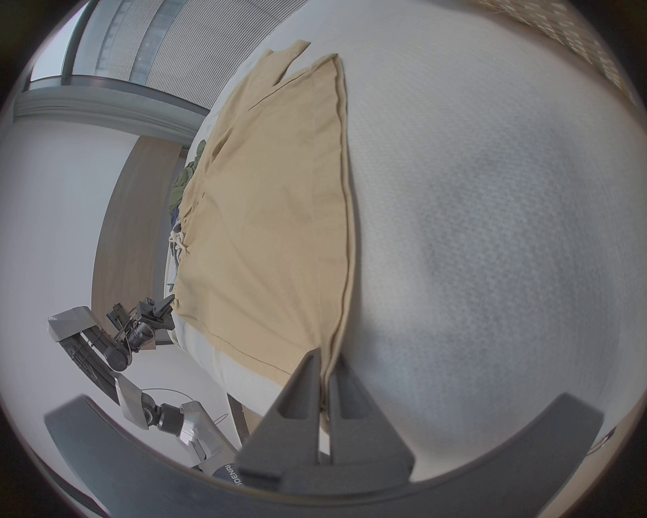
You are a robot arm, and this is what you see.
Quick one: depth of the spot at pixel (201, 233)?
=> 24 centimeters
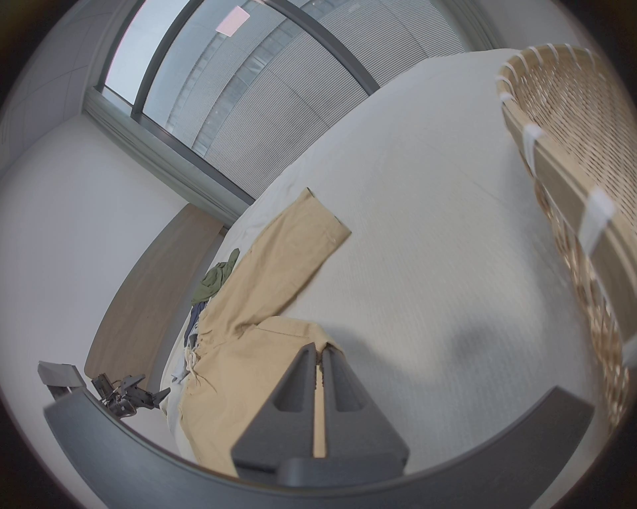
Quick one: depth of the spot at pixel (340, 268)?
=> 17 centimeters
